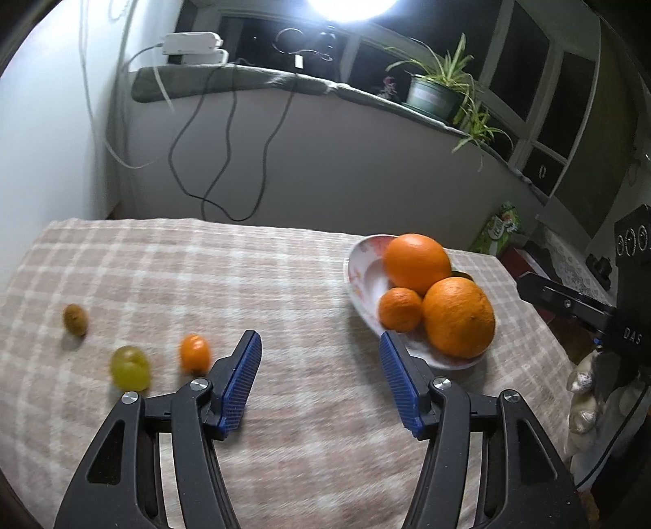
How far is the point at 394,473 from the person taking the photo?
12.7 centimetres

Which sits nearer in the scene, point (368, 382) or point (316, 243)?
point (368, 382)

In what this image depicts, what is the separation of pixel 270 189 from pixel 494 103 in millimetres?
1702

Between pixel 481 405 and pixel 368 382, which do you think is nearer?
pixel 481 405

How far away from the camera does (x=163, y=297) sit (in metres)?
0.188

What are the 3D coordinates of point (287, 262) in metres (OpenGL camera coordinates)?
(-0.036, 0.008, -0.266)

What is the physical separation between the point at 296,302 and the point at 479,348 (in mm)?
167

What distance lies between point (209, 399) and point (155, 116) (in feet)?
1.800

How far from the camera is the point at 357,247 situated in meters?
0.259

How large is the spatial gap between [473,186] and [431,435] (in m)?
0.834

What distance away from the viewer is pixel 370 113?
474 millimetres

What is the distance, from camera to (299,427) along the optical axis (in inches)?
5.72

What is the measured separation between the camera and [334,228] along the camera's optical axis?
680mm

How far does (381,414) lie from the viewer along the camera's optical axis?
0.164 m

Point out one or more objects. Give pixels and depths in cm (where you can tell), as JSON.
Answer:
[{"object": "green grape", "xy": [129, 368], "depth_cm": 11.7}, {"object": "brown fruit", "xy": [75, 320]}, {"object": "green packet", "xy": [498, 231], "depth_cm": 75.3}, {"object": "checked cloth", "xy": [203, 265], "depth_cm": 22.9}, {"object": "small orange kumquat", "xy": [195, 353], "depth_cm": 14.5}, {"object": "potted plant", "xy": [433, 96], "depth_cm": 50.1}]

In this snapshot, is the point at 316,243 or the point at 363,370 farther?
the point at 316,243

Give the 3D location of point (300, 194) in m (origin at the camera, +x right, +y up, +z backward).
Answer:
(-0.050, 0.183, -0.585)

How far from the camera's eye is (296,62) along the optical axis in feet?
1.273
